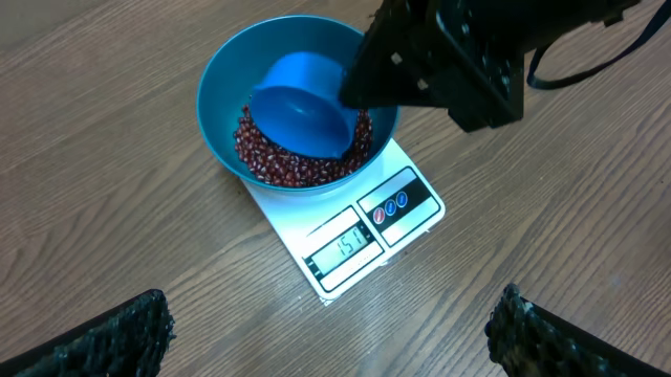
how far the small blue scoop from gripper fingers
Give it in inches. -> About 8.2 in
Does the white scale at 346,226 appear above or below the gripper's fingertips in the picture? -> Above
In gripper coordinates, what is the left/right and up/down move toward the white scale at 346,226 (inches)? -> 0.4 in to the right; 4.1 in down
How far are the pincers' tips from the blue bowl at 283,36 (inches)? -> About 11.4 in
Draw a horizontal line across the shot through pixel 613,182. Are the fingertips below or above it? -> Below
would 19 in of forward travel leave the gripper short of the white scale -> No
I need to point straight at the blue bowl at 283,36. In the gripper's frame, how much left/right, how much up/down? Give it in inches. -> 2.0 in to the left; 2.4 in up
